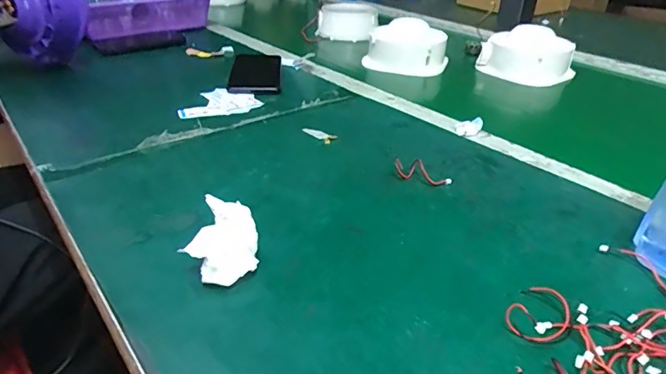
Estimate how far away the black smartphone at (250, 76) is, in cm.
68.3
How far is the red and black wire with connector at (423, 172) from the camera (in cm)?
43.7
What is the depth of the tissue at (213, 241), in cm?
32.3
